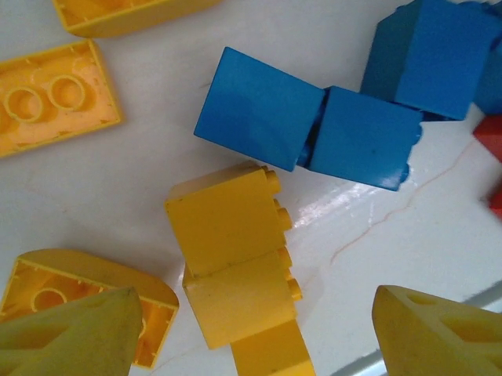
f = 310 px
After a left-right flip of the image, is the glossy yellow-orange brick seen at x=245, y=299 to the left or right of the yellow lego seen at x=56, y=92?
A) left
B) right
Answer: A) left
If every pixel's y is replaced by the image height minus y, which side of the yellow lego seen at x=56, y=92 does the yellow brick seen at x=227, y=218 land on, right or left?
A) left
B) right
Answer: B) right
